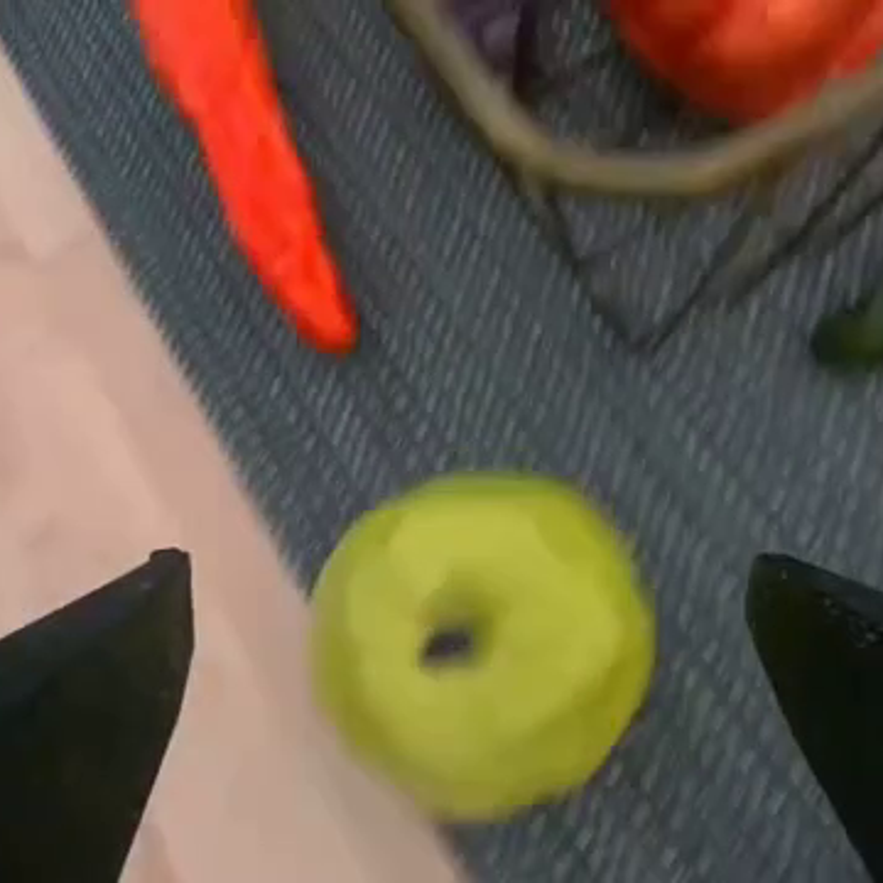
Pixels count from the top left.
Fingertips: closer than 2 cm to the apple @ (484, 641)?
no
